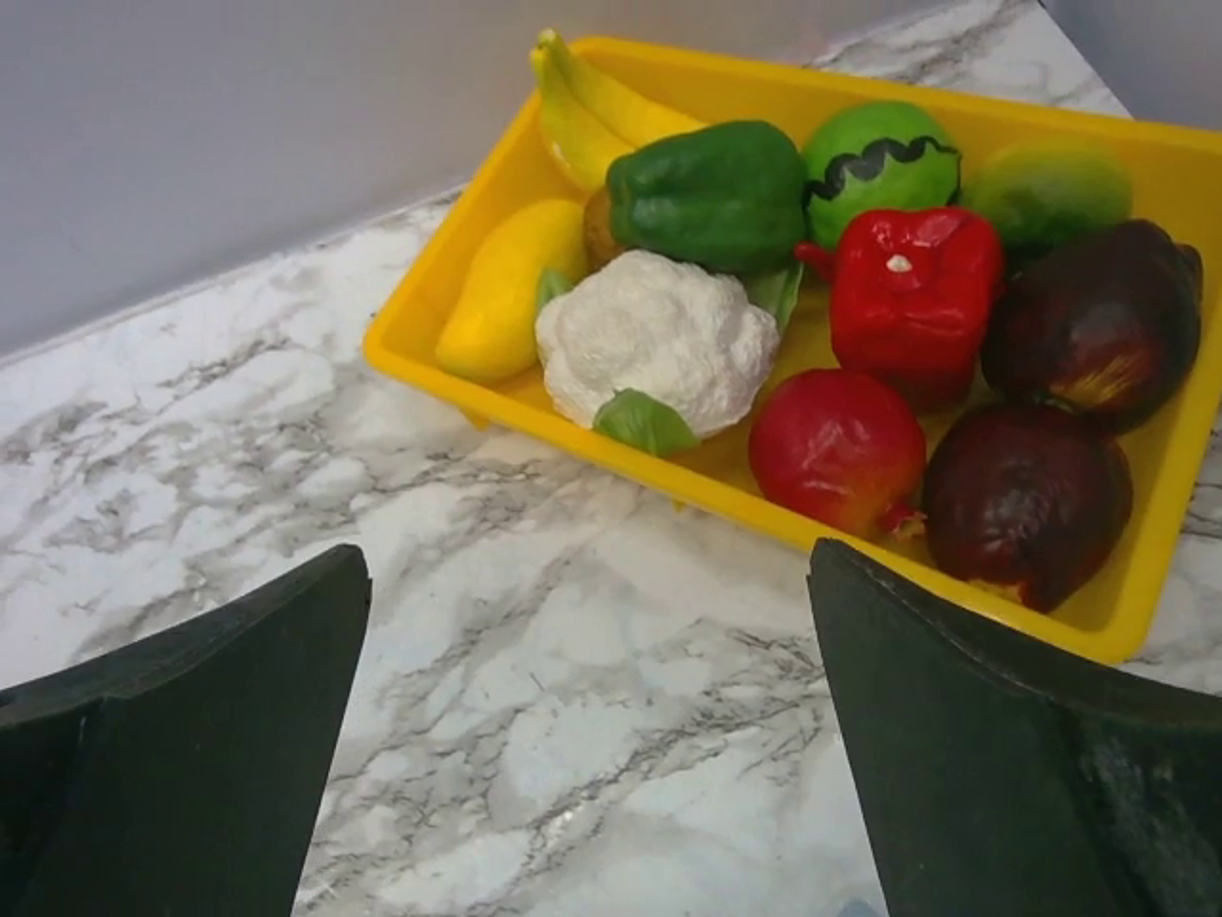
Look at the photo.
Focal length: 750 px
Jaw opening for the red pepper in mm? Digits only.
71
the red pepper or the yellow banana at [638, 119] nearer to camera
red pepper
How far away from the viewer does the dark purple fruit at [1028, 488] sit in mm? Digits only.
278
